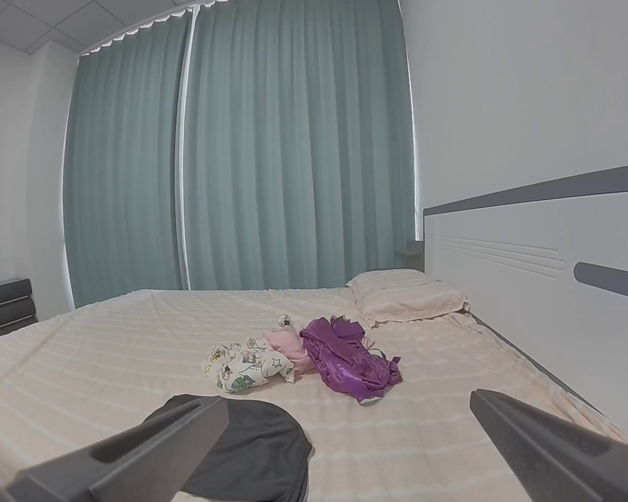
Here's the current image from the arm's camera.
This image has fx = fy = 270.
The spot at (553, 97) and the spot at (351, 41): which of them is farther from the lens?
spot at (351, 41)

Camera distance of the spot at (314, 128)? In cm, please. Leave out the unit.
186

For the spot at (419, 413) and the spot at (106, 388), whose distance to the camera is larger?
spot at (106, 388)

